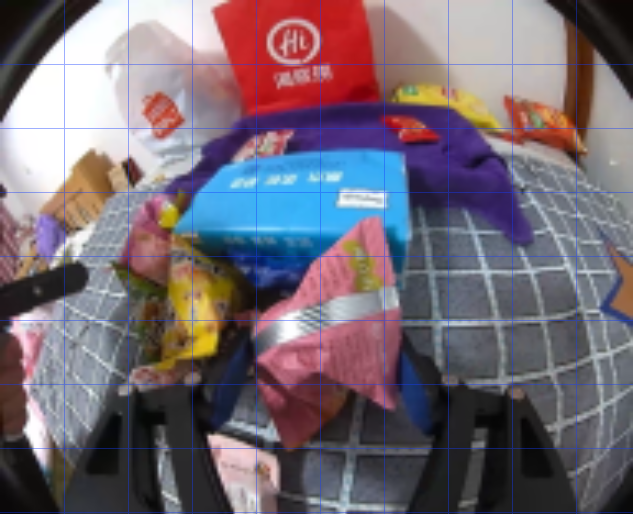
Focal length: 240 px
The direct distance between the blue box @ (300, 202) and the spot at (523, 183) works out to 24.4 centimetres.
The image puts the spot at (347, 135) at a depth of 29.2 centimetres.
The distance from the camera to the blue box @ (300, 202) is 13.2 centimetres.
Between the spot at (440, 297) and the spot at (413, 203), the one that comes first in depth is the spot at (440, 297).
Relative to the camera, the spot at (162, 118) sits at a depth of 32.5 centimetres.
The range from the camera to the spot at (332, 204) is 12.6 centimetres.
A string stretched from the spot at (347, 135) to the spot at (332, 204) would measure 22.3 centimetres.
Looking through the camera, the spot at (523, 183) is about 18.5 centimetres away.
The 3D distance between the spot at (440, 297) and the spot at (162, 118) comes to 52.4 centimetres.
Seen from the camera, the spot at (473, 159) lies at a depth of 18.8 centimetres.
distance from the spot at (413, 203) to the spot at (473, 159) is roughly 8.8 centimetres
